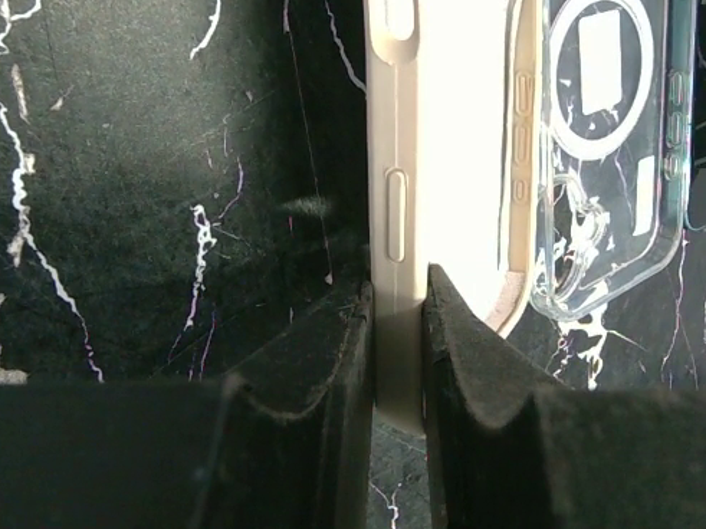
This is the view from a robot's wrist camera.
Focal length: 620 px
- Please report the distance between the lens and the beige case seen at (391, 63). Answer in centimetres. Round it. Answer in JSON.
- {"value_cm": 12}
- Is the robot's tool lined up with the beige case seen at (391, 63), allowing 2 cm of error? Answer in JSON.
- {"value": false}
